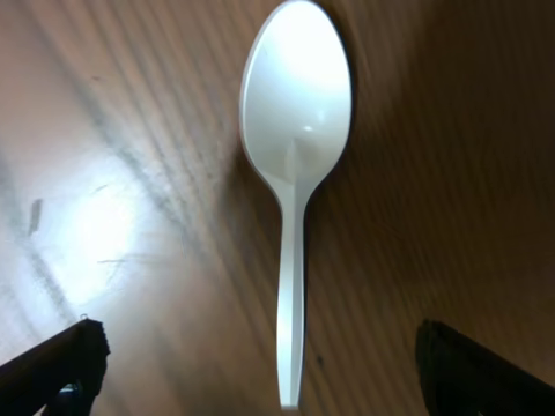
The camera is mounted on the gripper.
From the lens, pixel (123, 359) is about 165 millimeters away.
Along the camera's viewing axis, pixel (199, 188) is 145 millimeters out.
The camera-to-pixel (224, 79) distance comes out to 134 millimeters.
